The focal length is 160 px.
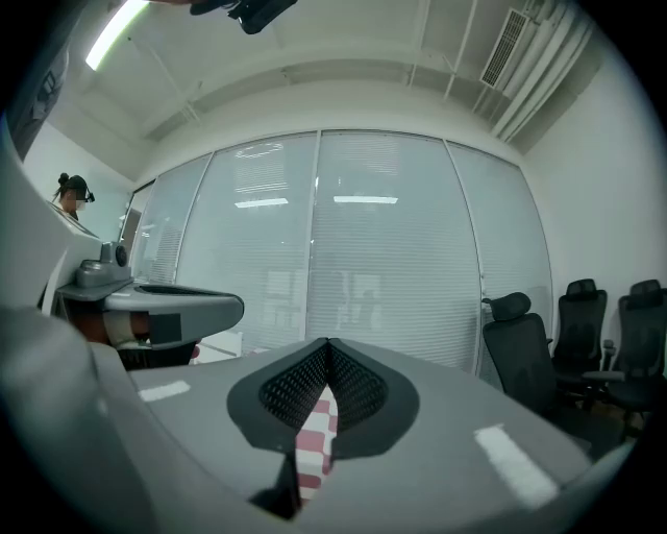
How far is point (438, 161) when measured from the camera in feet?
3.01

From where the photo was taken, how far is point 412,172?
91.3 cm

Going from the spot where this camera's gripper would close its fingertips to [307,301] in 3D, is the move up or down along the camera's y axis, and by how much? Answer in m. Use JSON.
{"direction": "down", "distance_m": 0.146}

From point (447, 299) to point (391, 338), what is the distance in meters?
0.38

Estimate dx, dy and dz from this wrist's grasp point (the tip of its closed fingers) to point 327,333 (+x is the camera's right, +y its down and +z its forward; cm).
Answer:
(-2.0, 30.5, 67.0)

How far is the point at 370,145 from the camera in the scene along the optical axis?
987 mm

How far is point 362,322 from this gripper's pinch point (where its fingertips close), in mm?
729

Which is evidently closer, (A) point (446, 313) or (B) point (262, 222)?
(A) point (446, 313)

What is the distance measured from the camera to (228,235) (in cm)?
93.3

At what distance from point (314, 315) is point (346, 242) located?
43.1 centimetres

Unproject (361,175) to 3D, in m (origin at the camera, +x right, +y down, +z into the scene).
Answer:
(0.184, -0.577, 0.938)

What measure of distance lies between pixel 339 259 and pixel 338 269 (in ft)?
0.19

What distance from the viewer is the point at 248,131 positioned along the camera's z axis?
3.749ft

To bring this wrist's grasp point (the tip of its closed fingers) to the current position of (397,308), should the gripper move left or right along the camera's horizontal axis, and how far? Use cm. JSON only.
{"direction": "right", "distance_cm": 34.5}

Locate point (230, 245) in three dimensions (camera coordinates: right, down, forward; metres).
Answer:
(-0.663, -0.121, 0.917)

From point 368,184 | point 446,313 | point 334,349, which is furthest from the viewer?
point 368,184

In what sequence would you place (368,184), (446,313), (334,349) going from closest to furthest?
(334,349) < (446,313) < (368,184)

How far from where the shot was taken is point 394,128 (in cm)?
99.8

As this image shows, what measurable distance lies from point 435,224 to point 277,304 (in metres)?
1.02

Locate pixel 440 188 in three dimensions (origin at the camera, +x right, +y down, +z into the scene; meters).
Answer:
(0.719, -0.509, 0.875)

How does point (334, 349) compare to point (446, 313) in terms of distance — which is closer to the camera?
point (334, 349)

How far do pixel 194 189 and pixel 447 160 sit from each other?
2.13 m

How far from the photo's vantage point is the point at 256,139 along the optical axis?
3.599 ft

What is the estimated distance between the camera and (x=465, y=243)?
0.79 meters

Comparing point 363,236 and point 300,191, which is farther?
point 300,191

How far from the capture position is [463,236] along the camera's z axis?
2.637ft

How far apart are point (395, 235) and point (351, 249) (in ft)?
0.87
